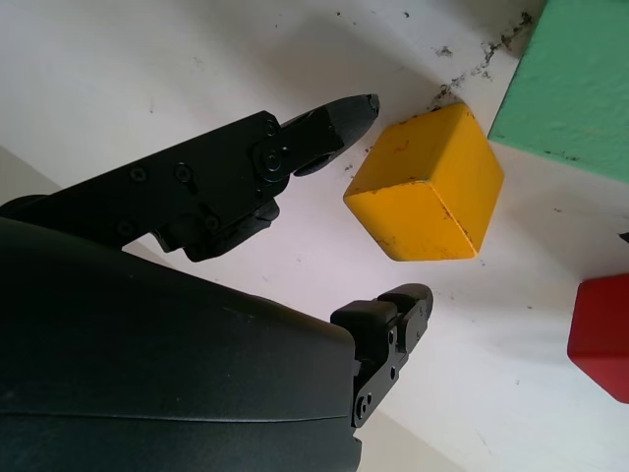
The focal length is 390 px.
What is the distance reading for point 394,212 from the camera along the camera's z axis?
0.166 metres

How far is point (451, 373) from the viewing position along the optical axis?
1.247 feet

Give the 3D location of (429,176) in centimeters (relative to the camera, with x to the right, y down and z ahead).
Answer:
(4.0, -2.3, 14.4)

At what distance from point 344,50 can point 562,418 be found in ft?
1.120

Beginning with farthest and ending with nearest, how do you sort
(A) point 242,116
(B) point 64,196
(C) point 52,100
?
(C) point 52,100, (A) point 242,116, (B) point 64,196

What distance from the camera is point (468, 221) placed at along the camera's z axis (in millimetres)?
158

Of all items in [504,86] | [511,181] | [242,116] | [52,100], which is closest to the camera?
[504,86]

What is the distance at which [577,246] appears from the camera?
0.634 ft

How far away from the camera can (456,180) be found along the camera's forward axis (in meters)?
0.155

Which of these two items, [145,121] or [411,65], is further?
[145,121]

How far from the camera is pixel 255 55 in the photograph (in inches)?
8.30

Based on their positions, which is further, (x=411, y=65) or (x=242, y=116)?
(x=242, y=116)

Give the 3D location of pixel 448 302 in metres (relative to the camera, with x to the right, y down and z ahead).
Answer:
(0.095, 0.049, 0.291)

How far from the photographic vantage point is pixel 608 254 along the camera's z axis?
0.614ft

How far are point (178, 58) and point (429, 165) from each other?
0.187m

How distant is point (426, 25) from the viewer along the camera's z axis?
0.153 metres

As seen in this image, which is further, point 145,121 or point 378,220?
point 145,121

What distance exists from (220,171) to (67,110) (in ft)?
1.322

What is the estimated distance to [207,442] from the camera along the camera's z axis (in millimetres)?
62

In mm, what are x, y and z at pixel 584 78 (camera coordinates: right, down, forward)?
(66, -40, 96)

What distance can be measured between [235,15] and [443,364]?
0.338m

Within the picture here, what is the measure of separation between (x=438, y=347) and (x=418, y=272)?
0.111 m

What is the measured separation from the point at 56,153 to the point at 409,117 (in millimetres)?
512
